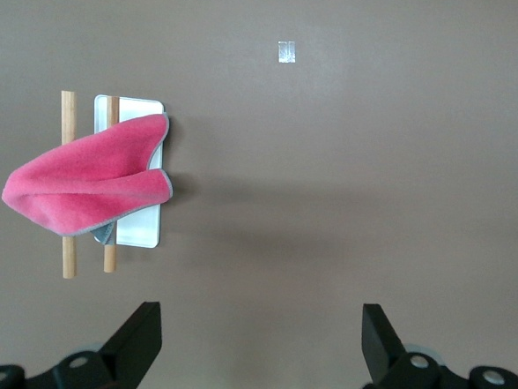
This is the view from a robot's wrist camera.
The sideways correction needed to align the end effector with the cloth @ x=94, y=179 is 22.7 centimetres to the left.
Depth-wise, along the approach, the cloth @ x=94, y=179 lies in front of the fingers by 26.4 centimetres.
The up/down move of the end effector in its own frame that lines it up with the cloth @ x=94, y=179 is 4.1 centimetres up.
